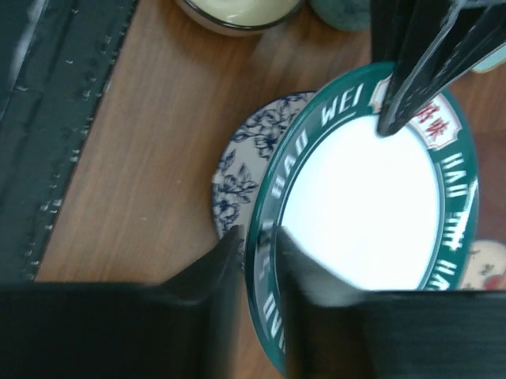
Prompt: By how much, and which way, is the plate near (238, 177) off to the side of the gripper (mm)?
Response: 20 mm left

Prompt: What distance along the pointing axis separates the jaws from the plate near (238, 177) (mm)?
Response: Approx. 129 mm

